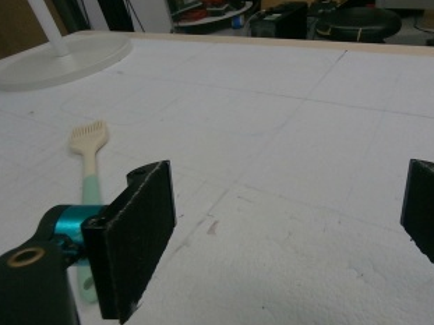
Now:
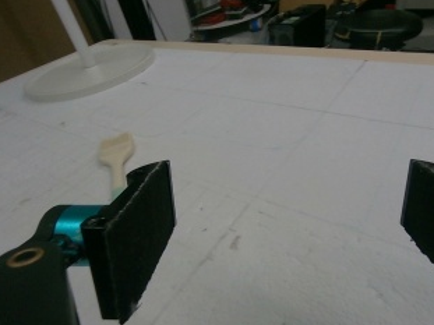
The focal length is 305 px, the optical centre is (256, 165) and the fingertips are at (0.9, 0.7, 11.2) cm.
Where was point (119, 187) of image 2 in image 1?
[92, 176]
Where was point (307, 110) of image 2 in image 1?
[288, 98]
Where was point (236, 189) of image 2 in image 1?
[214, 174]
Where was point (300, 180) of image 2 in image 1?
[280, 165]
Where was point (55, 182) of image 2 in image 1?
[21, 171]
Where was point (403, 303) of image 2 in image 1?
[384, 282]
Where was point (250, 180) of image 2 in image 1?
[229, 166]
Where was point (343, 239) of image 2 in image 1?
[324, 221]
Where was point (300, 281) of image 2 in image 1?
[280, 264]
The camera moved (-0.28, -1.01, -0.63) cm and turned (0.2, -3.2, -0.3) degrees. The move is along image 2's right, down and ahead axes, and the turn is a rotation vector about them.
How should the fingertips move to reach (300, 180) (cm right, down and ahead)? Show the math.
In image 1: (280, 165)
Lens distortion: small
Corrected for the turn = (280, 165) rotated by (-0.2, 3.2, 0.3) degrees = (297, 166)
Parallax in y = 166 - 180 = -14 px
Pixels from centre = 166 - 165 = 1 px
Depth = (focal length × move down - pixels from centre × move ahead) / parallax = (305 × (-1.01) - 1 × (-0.63)) / (-14) = (-308.05 - (-0.63)) / (-14) = -307.42 / (-14) = 22.0 cm
Right of the camera = (x - centre x) × depth / focal length = (300 - 256) × 22.0 / 305 = 3.2 cm
Down from the camera = (y - centre y) × depth / focal length = (180 - 165) × 22.0 / 305 = 1.1 cm
Offset = (right, down, depth) - fingertips = (3.2, 1.1, 22.0) - (0.9, 0.7, 11.2) = (2.3, 0.4, 10.8) cm
Would closing now pinch that exact spot? no
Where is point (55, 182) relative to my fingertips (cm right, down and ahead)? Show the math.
In image 1: (21, 171)
Lens distortion: small
Corrected for the turn = (21, 171) rotated by (-0.2, 3.2, 0.3) degrees = (47, 171)
Parallax in y = 171 - 182 = -11 px
Pixels from centre = 171 - 165 = 6 px
Depth = (focal length × move down - pixels from centre × move ahead) / parallax = (305 × (-1.01) - 6 × (-0.63)) / (-11) = (-308.05 - (-3.78)) / (-11) = -304.27 / (-11) = 27.7 cm
Right of the camera ≈ -18.5 cm
Down from the camera ≈ 1.5 cm
Offset = (right, down, depth) - fingertips = (-18.5, 1.5, 27.7) - (0.9, 0.7, 11.2) = (-19.4, 0.8, 16.5) cm
Would closing now pinch that exact spot? no
